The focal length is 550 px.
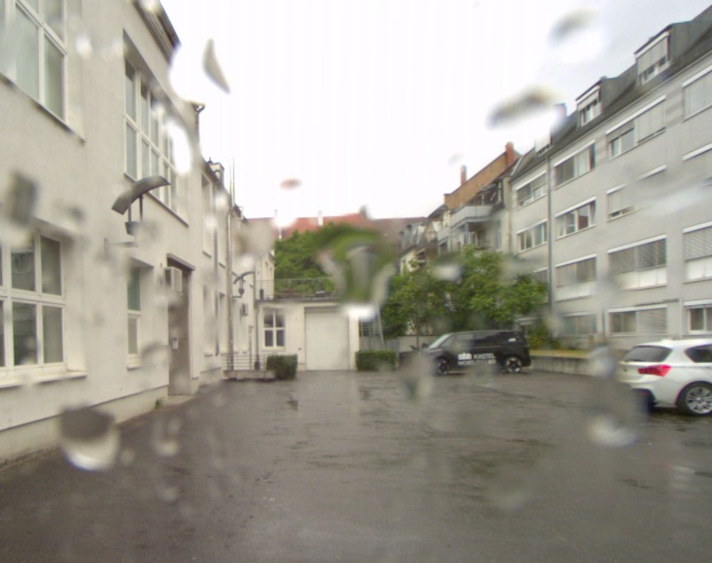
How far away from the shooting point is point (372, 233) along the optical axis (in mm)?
78557

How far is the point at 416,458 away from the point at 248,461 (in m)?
2.28

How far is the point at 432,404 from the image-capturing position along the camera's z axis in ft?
47.4

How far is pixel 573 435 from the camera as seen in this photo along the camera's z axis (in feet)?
33.4

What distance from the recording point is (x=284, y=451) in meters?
7.73

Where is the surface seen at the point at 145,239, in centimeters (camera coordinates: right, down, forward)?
(-436, -91, 1093)

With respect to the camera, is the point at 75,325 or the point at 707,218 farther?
the point at 707,218

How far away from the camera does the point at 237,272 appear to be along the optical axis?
25.5 m

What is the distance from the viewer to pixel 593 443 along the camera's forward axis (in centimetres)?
958

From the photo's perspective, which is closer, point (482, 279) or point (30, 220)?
point (30, 220)

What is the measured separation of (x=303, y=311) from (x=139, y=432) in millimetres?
22653

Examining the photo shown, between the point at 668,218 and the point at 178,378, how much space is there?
23774 mm

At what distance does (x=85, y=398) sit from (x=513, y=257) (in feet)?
111

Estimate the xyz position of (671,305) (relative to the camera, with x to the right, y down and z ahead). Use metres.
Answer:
(13.06, 1.32, 28.72)

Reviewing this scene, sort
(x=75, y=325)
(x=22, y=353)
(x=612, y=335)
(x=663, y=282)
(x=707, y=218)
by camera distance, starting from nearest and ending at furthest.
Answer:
(x=75, y=325) → (x=22, y=353) → (x=707, y=218) → (x=663, y=282) → (x=612, y=335)

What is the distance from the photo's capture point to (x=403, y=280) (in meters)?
44.2

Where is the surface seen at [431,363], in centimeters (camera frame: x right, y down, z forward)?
(292, 359, 2524)

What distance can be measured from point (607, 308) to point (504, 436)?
82.7 ft

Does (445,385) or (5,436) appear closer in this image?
(5,436)

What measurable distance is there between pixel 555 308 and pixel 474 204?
12.0 meters

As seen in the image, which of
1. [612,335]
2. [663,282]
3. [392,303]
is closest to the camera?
[663,282]

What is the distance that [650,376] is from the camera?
12.2 meters

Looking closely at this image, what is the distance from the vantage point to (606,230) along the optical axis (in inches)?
1327
